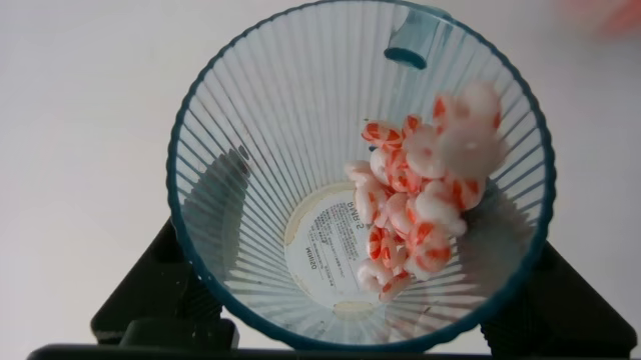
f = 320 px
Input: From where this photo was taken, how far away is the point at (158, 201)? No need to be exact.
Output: 29 cm
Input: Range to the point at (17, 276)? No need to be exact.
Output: 31 cm
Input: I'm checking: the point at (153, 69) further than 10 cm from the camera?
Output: yep
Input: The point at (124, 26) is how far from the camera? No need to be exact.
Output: 30 cm
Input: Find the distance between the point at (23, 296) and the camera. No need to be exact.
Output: 31 cm
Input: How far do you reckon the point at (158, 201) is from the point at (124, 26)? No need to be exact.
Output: 17 cm
